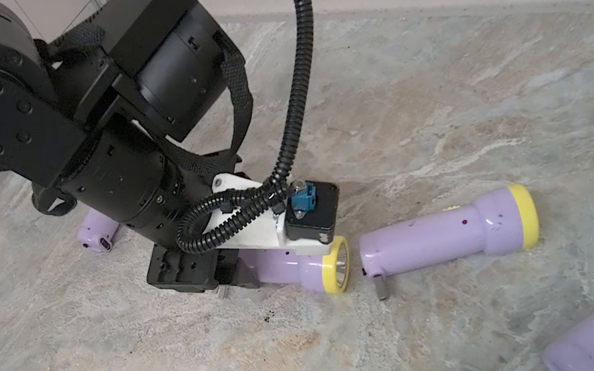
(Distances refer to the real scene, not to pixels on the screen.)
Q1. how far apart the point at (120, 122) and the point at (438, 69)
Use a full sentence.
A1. The segment joining the point at (120, 122) and the point at (438, 69) has a length of 37.3 cm.

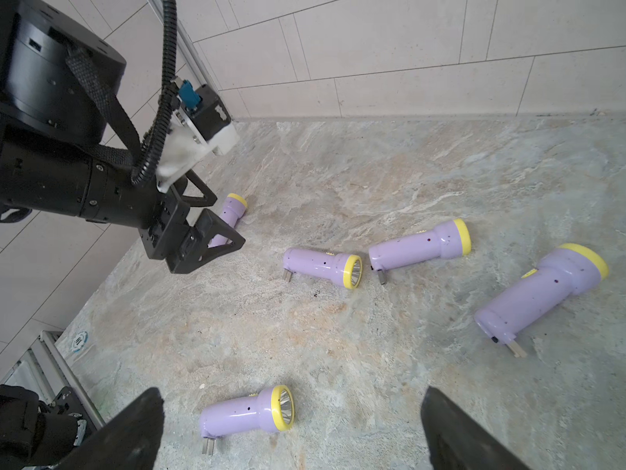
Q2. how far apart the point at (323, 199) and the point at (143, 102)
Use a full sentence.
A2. The segment joining the point at (323, 199) and the point at (143, 102) has a length of 54.8 cm.

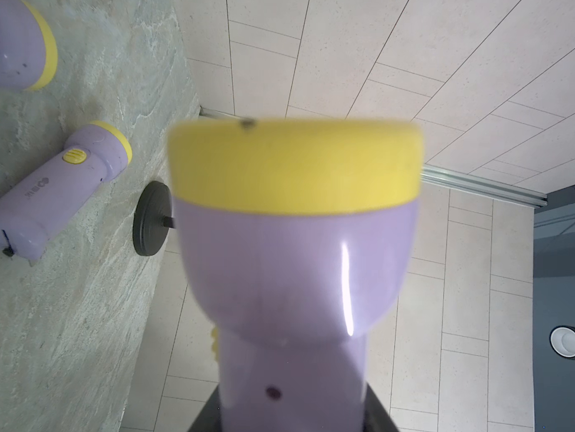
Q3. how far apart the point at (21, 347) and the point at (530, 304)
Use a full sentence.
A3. The segment joining the point at (21, 347) and the point at (530, 304) has a length of 101.4 cm.

